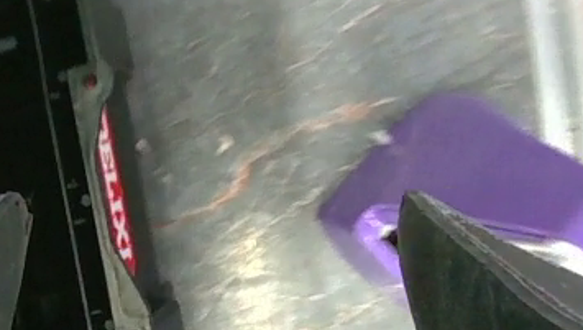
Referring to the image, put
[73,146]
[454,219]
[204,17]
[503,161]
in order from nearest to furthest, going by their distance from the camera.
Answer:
[454,219]
[73,146]
[503,161]
[204,17]

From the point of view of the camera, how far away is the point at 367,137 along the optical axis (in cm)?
41.8

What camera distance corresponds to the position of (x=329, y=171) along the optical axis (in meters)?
0.42

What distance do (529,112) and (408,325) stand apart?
0.470ft

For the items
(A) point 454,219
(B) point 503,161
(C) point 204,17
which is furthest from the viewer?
(C) point 204,17

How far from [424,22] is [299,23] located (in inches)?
2.88

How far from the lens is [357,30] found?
416mm

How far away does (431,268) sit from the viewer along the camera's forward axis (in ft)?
0.42

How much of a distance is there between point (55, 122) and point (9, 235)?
8.4 cm

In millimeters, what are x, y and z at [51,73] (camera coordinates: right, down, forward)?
(-73, -28, 210)

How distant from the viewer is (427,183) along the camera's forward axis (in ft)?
1.05

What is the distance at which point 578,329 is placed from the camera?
0.268ft

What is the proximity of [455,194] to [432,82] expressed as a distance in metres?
0.14

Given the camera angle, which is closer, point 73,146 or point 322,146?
point 73,146

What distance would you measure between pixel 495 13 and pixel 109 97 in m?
0.28

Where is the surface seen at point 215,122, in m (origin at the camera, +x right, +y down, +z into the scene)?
(-0.044, -0.025, 0.408)

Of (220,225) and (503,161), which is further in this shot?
(220,225)

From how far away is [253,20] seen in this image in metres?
0.41

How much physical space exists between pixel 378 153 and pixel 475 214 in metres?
0.14

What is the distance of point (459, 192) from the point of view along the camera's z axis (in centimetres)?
29.3

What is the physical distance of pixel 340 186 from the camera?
415 mm

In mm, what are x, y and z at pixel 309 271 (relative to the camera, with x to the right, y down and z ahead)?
(9, 61, 417)
